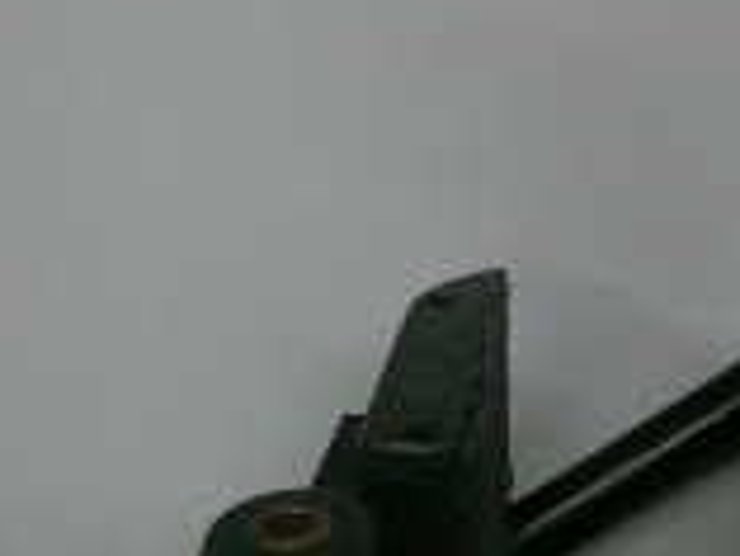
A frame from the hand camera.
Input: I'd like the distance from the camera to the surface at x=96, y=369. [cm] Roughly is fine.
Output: 12 cm.
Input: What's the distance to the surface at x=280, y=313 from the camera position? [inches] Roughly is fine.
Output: 5 in.
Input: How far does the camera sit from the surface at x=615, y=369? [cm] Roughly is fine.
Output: 11 cm.
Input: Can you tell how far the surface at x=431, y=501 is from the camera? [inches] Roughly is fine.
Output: 3 in.
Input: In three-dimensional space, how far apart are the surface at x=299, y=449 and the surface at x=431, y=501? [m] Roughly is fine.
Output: 0.05 m.
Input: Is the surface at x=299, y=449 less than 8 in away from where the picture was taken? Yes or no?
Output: Yes.
